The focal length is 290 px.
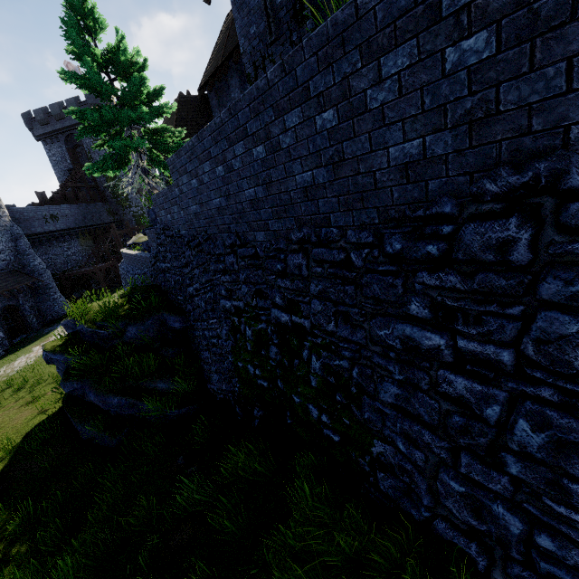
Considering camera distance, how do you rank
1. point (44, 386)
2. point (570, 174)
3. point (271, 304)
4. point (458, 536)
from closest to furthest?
1. point (570, 174)
2. point (458, 536)
3. point (271, 304)
4. point (44, 386)

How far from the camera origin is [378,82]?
271 centimetres

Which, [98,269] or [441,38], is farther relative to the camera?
[98,269]

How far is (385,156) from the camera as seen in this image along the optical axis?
2900mm

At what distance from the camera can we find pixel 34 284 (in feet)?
83.0

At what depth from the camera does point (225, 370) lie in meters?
7.78

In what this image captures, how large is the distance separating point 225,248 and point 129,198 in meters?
42.7

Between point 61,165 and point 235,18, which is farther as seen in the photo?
point 61,165

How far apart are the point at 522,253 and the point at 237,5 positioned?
13.0 m

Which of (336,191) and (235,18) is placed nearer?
(336,191)

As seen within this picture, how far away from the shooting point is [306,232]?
4203 millimetres

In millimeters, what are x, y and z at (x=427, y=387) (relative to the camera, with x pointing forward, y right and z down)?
(3070, 1463, 1041)

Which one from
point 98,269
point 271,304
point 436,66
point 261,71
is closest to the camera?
point 436,66

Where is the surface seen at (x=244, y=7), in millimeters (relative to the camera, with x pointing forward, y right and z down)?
(9891, -1530, -9628)

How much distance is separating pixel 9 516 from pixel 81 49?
15522 mm

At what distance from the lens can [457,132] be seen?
2350 mm

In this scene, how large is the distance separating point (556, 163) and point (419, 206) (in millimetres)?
1020

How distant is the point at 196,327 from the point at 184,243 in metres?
2.69

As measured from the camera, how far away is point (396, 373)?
3330 mm

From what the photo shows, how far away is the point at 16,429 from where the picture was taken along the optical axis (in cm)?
1134

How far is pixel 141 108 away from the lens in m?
11.3

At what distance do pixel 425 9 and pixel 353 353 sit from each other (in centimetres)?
344

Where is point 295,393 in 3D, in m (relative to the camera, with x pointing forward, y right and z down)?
(5.14, 0.10, 1.86)
